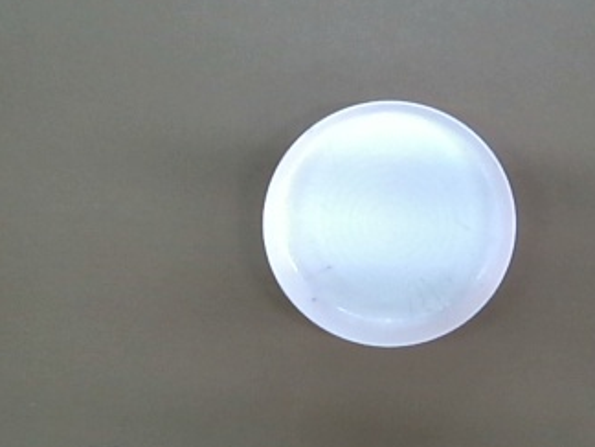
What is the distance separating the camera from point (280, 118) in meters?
0.524

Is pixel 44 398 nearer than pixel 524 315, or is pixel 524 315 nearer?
pixel 524 315

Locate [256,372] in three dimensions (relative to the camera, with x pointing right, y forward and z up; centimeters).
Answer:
(-3.2, 57.6, -11.8)

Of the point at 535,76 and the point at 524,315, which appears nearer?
the point at 535,76

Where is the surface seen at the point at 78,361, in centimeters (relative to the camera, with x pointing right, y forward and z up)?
(-17.4, 59.4, -11.0)

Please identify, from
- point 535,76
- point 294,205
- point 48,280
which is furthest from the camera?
point 48,280

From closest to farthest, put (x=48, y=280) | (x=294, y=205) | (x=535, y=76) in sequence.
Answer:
(x=535, y=76) → (x=294, y=205) → (x=48, y=280)

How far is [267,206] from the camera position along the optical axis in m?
0.522

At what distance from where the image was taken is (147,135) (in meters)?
0.541

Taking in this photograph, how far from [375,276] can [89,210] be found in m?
0.223

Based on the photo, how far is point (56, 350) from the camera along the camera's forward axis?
1.948 feet

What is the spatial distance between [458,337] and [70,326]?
1.004 feet

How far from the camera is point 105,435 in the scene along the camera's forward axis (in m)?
0.607

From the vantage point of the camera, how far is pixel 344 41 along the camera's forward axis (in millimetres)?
505

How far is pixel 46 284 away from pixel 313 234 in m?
0.214

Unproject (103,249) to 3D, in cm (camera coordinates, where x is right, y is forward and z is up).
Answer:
(-14.7, 56.7, -2.0)

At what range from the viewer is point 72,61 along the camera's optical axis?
0.535 m

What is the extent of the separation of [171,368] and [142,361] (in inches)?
0.94

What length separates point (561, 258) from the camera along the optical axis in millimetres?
521

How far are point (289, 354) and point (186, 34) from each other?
10.02 inches

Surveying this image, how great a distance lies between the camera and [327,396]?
0.573 meters

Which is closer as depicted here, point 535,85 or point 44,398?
point 535,85

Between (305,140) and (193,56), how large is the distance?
102 mm
